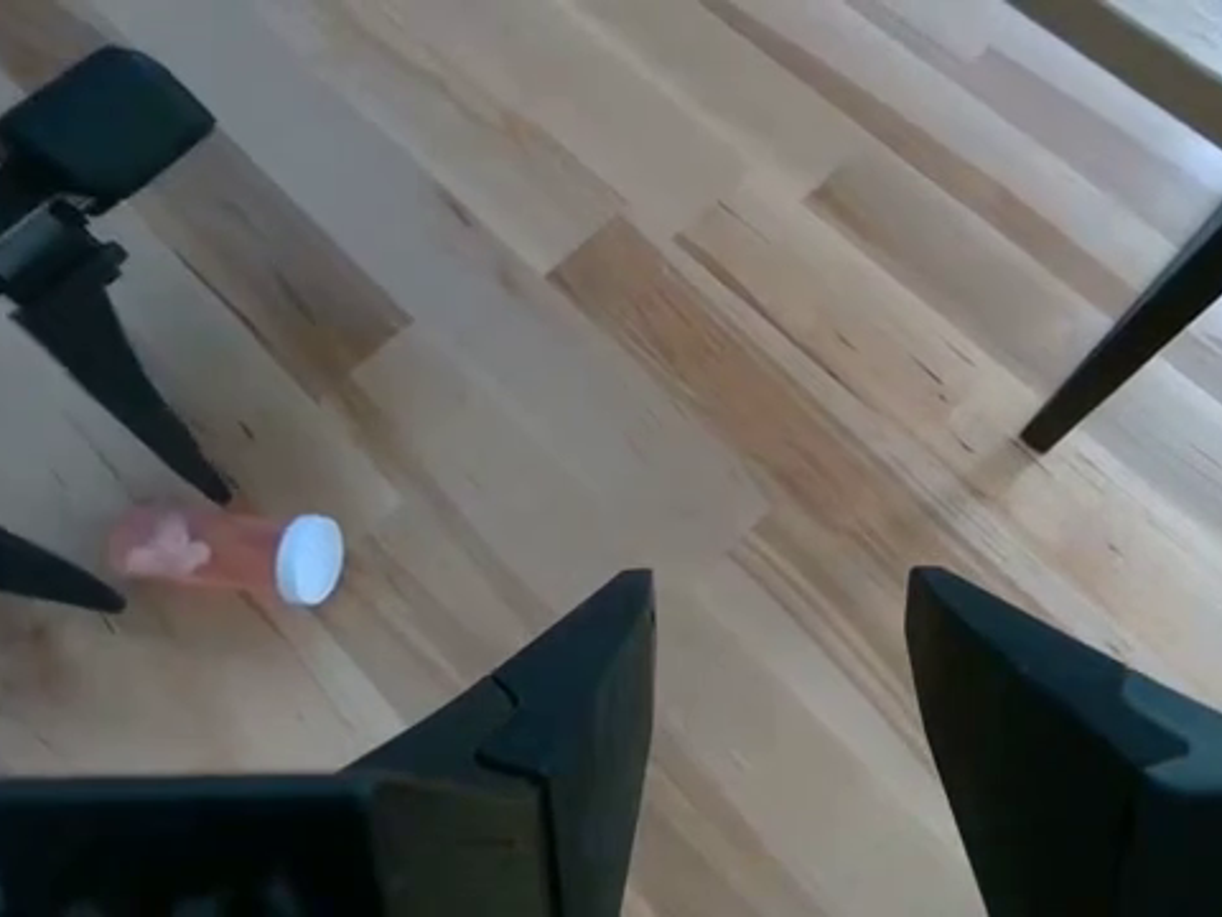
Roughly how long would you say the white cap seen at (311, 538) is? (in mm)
Estimated 27 mm.

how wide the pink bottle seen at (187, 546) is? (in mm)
It's about 24 mm across.

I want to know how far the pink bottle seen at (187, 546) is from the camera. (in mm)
It's 261 mm away.

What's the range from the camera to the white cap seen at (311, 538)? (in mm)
I'd estimate 247 mm.

